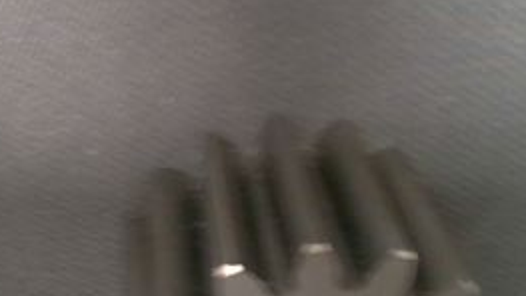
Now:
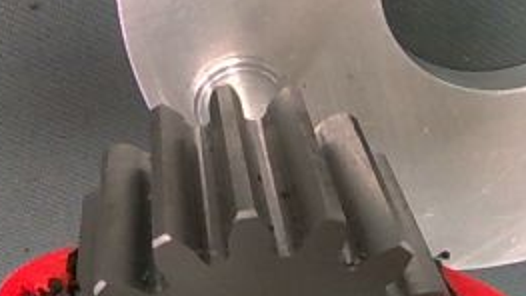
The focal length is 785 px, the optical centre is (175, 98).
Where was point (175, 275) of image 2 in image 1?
moved
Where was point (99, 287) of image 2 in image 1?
on the gripper
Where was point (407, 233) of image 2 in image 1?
on the gripper
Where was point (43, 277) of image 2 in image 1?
on the gripper
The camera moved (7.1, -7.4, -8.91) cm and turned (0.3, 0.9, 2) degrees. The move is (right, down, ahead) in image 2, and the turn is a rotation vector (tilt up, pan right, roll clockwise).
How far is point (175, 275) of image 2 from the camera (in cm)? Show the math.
In image 1: it moved, so can't triangulate
Estimated depth: about 7.8 cm
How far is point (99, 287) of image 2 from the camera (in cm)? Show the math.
In image 1: it moves with the camera, so can't triangulate
Estimated depth: about 7.8 cm
